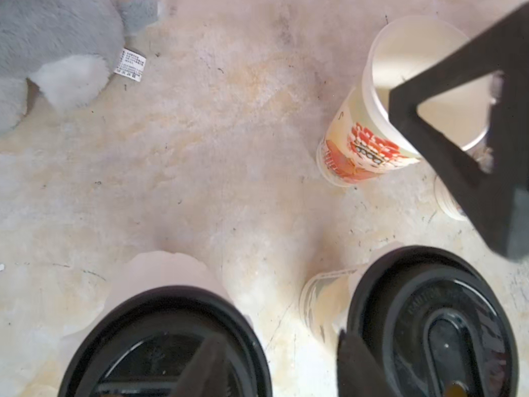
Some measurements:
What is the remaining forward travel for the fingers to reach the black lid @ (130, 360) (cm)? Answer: Estimated 2.5 centimeters.
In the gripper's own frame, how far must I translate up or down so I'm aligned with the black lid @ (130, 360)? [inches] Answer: The gripper should go 1.5 inches down.
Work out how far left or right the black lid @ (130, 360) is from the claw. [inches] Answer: That's 2.3 inches to the left.
